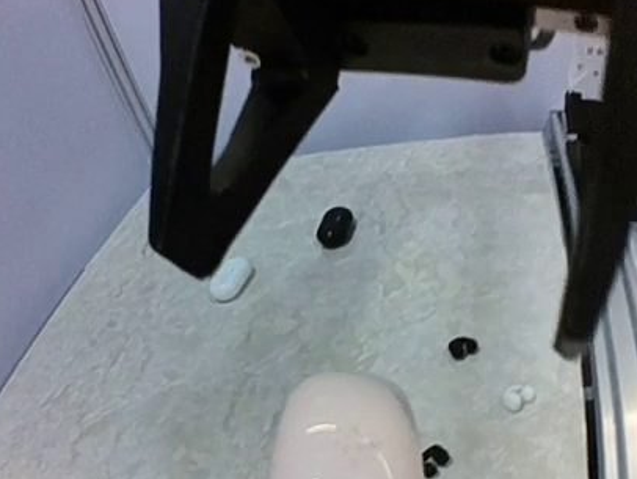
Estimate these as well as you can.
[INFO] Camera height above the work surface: 15.1 in.
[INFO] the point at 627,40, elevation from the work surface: 14.2 in.
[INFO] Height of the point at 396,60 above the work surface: 13.4 in.
